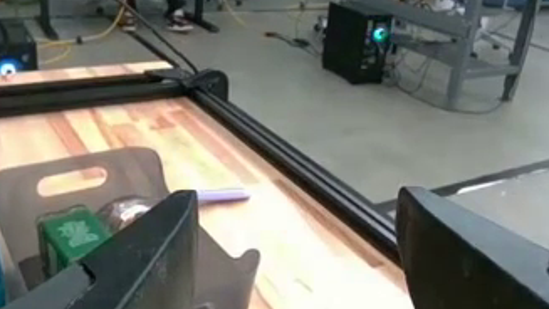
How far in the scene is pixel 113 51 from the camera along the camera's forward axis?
3696 mm

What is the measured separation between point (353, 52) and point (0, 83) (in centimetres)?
291.3

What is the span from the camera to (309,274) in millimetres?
473

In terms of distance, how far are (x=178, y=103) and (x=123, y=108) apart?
3.24 inches

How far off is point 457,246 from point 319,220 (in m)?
0.47

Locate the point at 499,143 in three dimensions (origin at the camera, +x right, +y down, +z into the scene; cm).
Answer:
(119.6, -6.1, 295.5)

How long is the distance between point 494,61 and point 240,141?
3.37m

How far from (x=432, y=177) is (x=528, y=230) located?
0.48 meters

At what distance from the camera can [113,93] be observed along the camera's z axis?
30.81 inches

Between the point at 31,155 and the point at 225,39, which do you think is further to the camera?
the point at 225,39

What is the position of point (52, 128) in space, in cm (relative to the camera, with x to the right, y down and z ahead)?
(-28.2, -3.3, 68.5)

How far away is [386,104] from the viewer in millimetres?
3337

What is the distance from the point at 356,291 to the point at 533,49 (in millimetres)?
4983

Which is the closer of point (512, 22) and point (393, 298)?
point (393, 298)

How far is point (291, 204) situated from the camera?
576 millimetres

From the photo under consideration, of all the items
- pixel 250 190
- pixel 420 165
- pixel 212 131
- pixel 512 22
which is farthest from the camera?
pixel 512 22

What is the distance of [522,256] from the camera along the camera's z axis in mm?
77

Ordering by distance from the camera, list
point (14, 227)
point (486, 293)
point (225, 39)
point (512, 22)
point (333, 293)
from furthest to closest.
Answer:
point (225, 39) > point (512, 22) > point (333, 293) > point (14, 227) > point (486, 293)

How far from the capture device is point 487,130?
3.11 m

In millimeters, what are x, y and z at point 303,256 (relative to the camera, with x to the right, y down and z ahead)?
(25, 90, 497)

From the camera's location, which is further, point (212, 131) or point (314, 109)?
point (314, 109)

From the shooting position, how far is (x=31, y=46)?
2308 millimetres

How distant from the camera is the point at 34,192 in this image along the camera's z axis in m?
0.42
